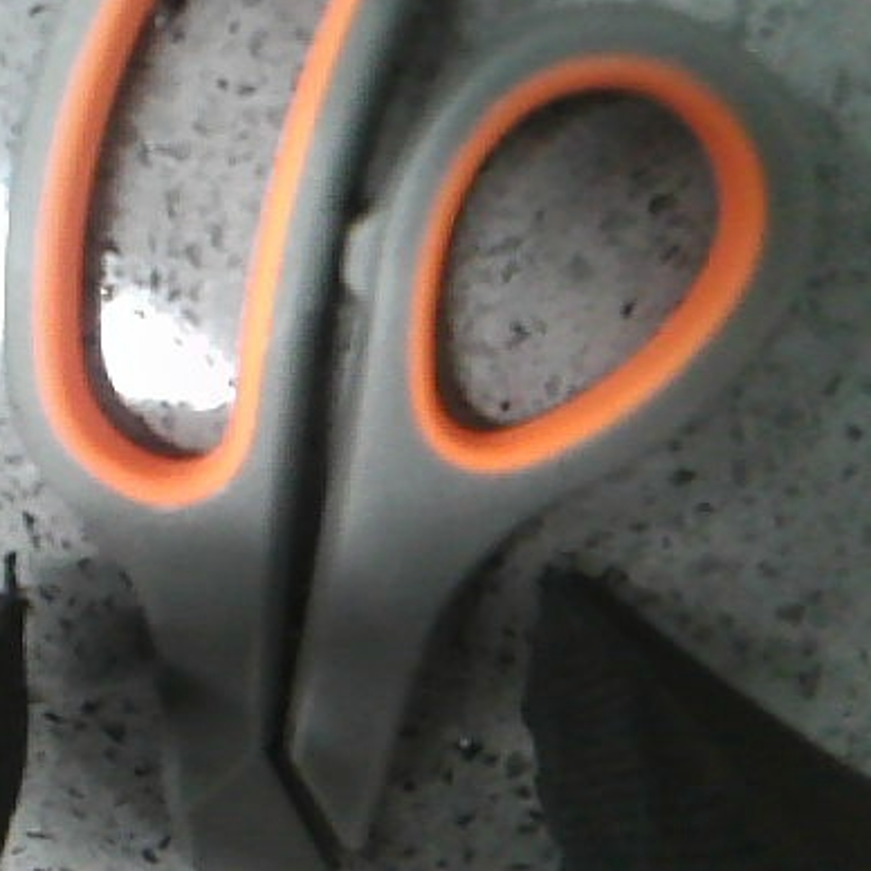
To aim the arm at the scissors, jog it 0.0 cm right and 0.8 cm up.
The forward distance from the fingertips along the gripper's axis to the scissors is 0.6 cm.
